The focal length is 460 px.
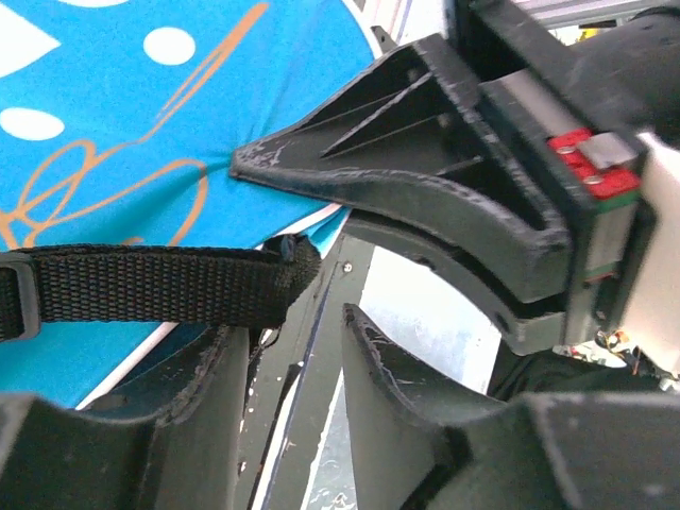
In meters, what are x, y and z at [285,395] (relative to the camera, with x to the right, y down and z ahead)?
(-0.053, 0.134, 0.431)

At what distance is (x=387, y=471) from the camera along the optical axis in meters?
0.066

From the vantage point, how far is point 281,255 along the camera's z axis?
126mm

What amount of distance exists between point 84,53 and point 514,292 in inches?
6.96

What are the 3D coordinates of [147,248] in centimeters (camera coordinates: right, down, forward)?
(-4.9, -0.2, 11.1)

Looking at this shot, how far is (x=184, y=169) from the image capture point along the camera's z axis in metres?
0.163

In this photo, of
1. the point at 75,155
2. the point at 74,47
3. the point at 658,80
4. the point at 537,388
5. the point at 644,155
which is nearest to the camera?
the point at 644,155

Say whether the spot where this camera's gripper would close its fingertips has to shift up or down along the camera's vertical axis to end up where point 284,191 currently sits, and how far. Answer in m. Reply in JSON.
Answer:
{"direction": "up", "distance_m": 0.041}

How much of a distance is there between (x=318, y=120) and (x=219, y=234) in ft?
0.192

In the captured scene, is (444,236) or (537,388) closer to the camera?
(444,236)

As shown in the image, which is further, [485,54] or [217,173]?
[217,173]

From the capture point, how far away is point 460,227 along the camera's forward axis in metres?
0.125

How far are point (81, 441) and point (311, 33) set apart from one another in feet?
0.671

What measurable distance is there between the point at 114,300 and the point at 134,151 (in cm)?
7.1

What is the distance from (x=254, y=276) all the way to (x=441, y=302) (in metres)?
0.560

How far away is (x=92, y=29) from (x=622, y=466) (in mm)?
214

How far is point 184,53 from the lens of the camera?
18.8 cm

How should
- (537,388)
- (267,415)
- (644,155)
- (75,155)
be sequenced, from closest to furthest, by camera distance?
(644,155), (75,155), (267,415), (537,388)

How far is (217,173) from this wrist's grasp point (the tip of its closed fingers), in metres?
0.064

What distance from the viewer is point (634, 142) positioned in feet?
0.314

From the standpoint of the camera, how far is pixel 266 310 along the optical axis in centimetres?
12.2

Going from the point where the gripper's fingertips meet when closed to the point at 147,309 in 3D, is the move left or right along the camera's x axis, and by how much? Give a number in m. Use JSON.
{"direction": "left", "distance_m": 0.034}

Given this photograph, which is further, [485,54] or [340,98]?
[340,98]

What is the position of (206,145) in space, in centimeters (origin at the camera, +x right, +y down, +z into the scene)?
(-5.2, -4.3, 17.5)

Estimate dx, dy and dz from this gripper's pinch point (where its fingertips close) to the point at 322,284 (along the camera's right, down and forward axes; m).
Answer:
(-0.003, 0.010, 0.298)

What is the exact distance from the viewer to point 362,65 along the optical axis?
0.200m

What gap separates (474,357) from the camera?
0.782 m
